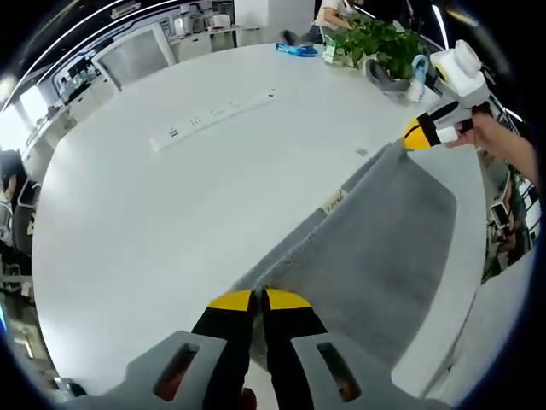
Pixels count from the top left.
Point (135,153) lies at roughly 23.6 cm from the camera.
The distance between the lens and point (322,90) is 34.1 cm.
The camera sees point (391,103) at a depth of 36.1 cm.
